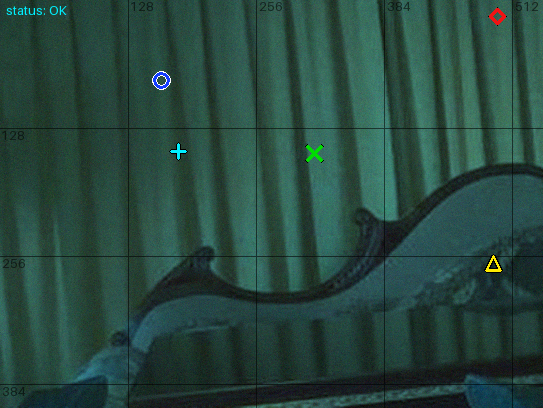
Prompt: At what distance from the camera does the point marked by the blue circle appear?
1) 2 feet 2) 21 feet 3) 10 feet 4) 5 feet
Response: 3) 10 feet

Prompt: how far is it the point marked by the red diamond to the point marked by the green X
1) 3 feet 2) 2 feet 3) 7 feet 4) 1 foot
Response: 1) 3 feet

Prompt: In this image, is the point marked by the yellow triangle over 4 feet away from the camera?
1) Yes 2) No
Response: 1) Yes

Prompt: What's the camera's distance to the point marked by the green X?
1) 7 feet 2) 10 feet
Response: 2) 10 feet

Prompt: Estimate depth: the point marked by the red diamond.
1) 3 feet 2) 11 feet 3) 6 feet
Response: 2) 11 feet

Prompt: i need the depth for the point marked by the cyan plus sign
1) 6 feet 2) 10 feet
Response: 2) 10 feet

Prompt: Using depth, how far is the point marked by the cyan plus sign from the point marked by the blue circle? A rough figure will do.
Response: 1 foot

